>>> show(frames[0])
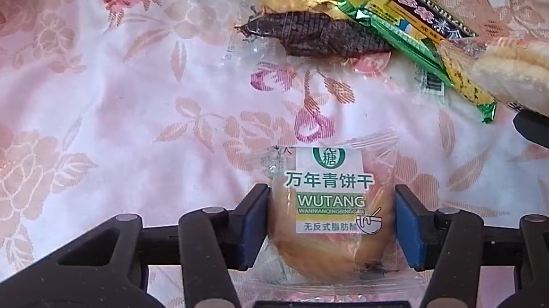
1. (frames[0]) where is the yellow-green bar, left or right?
right
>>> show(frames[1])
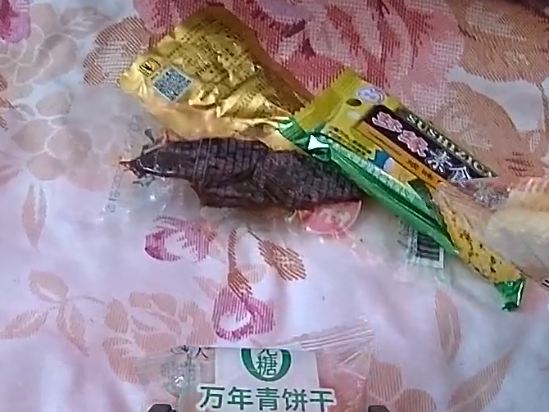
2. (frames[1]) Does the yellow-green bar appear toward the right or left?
right
